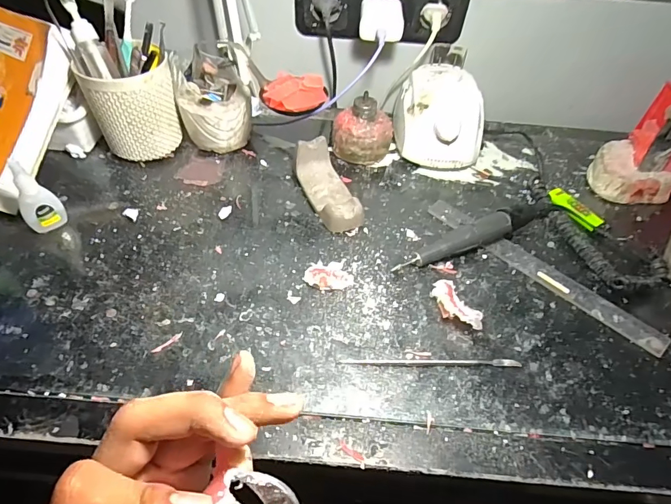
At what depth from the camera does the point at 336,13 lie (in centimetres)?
54.2

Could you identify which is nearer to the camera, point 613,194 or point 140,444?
point 140,444

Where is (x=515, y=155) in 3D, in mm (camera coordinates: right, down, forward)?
(245, -131, 571)

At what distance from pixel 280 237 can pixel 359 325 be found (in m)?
0.134

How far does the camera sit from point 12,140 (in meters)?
0.441

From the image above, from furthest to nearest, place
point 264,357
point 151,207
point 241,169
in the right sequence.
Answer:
point 241,169
point 151,207
point 264,357

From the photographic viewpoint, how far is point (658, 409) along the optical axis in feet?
1.160

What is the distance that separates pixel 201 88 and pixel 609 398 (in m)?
0.524

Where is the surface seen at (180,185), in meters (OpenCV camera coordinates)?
(-0.183, -0.079, 0.495)

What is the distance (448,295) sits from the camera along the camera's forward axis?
398mm

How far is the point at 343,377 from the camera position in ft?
1.165

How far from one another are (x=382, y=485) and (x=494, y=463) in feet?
0.550

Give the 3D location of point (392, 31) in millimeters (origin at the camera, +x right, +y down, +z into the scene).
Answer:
(69, -266, 508)

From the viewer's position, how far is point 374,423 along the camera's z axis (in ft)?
1.099

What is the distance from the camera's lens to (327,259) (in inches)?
17.21

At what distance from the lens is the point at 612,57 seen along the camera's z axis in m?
0.615

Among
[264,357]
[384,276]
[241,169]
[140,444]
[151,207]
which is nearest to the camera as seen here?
[140,444]

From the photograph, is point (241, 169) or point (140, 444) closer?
point (140, 444)

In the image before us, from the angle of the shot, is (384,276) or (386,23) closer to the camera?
(384,276)

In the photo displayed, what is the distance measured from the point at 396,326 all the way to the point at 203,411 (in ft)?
0.792

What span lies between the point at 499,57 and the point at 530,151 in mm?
196

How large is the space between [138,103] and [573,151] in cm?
56.0

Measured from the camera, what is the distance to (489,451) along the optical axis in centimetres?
32.5
